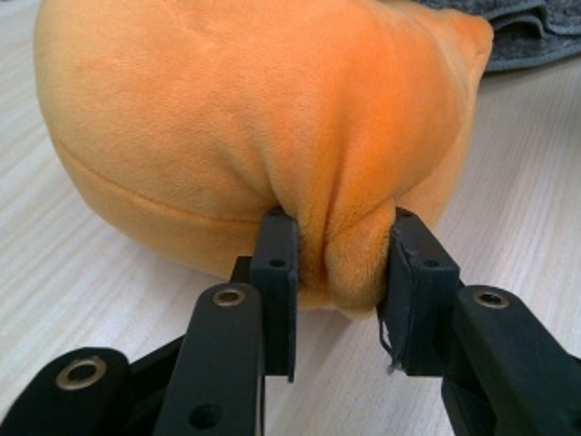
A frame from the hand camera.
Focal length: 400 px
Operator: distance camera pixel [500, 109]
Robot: Depth: 0.210 meters.
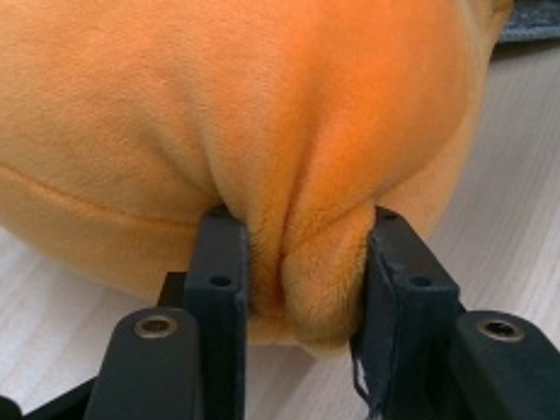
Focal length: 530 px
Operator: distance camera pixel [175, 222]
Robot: Depth: 0.095 meters.
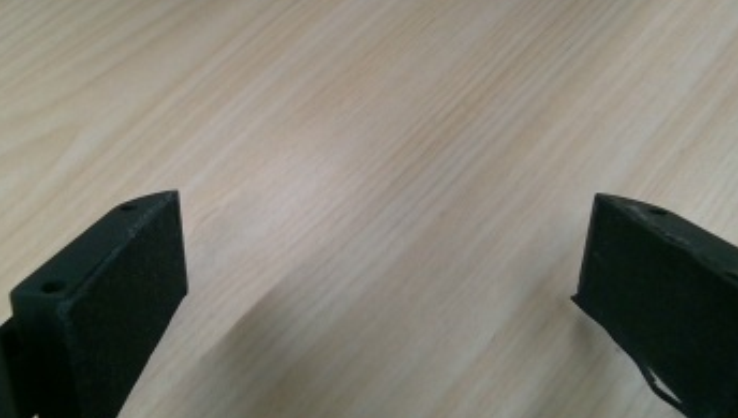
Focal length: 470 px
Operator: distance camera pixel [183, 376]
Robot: Depth: 0.108 meters.
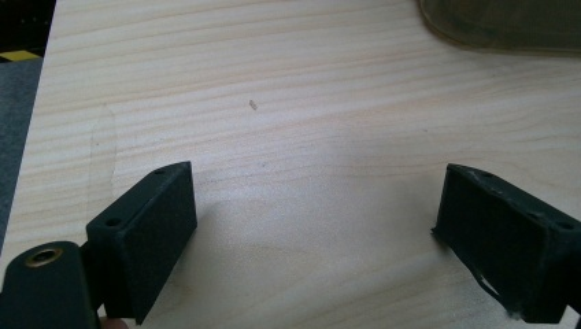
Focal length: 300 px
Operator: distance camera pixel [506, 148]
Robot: Depth: 0.115 meters.
